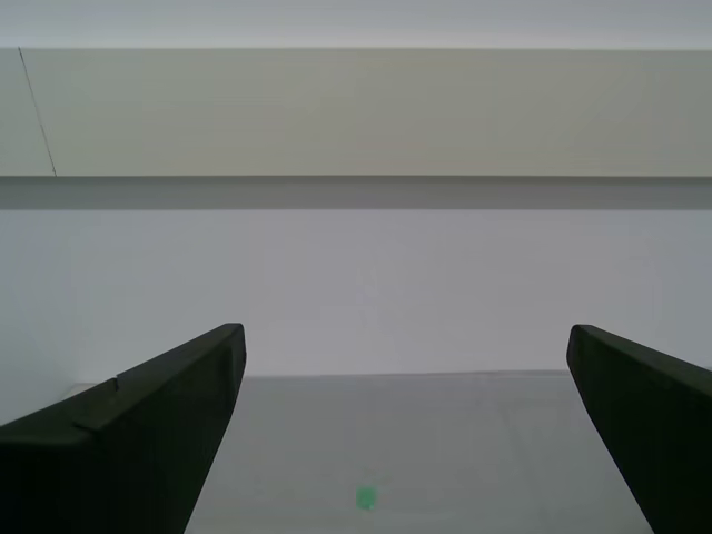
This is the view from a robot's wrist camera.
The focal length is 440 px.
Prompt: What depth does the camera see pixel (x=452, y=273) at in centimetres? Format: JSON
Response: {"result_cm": 55.5}

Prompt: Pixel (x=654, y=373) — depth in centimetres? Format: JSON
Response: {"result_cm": 7.7}

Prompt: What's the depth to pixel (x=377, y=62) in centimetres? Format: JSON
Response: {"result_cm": 39.9}

